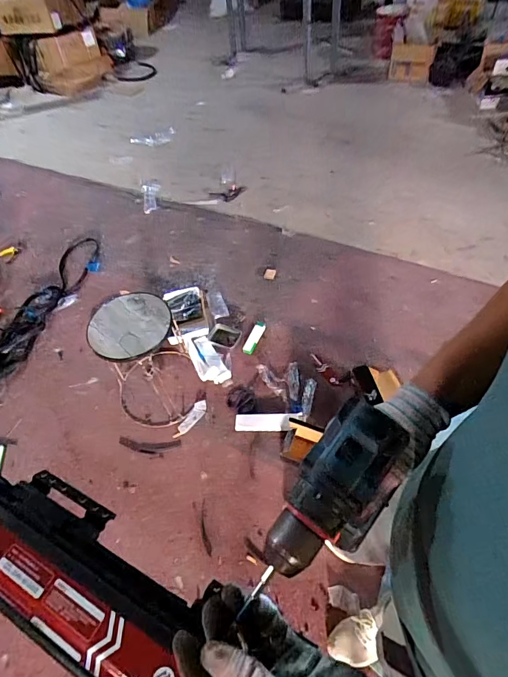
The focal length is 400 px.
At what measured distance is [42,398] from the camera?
1.83m

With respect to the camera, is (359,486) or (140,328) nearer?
(359,486)

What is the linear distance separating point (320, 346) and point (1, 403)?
4.935 feet

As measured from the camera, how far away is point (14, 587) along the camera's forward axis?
0.44 m

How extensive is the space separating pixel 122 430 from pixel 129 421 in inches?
1.84

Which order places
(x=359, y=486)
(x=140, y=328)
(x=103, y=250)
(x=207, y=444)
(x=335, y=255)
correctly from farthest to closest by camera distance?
1. (x=103, y=250)
2. (x=335, y=255)
3. (x=207, y=444)
4. (x=140, y=328)
5. (x=359, y=486)

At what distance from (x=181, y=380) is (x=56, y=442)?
582 millimetres

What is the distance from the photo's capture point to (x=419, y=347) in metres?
1.78

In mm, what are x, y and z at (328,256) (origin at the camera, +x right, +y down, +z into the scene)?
(431, -477, 2298)

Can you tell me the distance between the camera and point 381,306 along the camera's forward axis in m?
2.02

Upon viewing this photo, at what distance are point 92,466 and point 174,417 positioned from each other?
0.37 meters

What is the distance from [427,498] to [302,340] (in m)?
1.59

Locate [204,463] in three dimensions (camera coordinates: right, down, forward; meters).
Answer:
(-0.195, 0.491, 1.552)

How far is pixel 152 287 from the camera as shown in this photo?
2271 millimetres

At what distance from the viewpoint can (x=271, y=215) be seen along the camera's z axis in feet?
8.76

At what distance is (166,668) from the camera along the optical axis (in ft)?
1.26

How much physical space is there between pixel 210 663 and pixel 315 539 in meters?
0.11

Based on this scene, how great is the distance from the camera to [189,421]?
1662 millimetres

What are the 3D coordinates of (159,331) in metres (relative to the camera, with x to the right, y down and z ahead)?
(-0.329, -0.023, 1.376)

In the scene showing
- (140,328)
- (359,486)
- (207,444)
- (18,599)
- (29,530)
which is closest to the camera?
(359,486)

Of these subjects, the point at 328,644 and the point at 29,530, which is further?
the point at 328,644

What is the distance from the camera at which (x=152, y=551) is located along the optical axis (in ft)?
4.55

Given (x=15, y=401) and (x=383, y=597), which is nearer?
(x=383, y=597)
